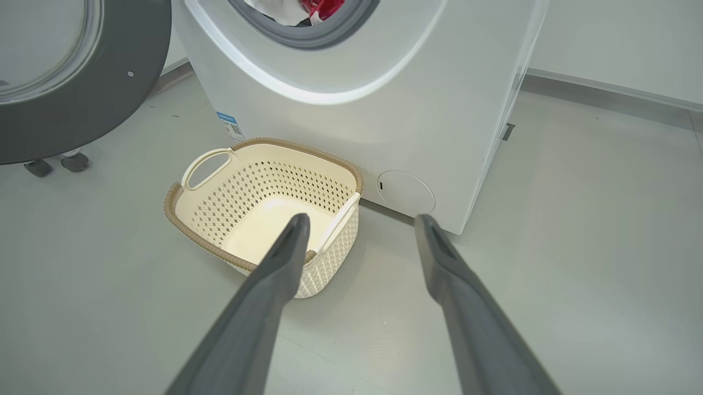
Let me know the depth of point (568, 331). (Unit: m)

0.342

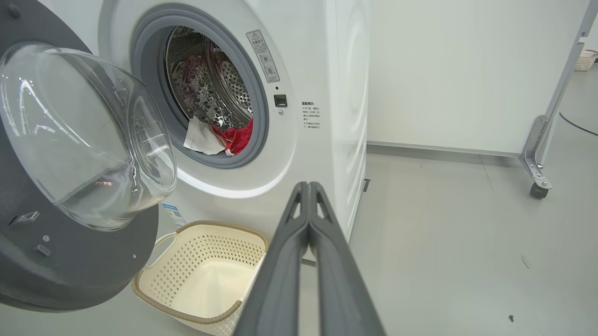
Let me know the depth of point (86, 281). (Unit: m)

0.253

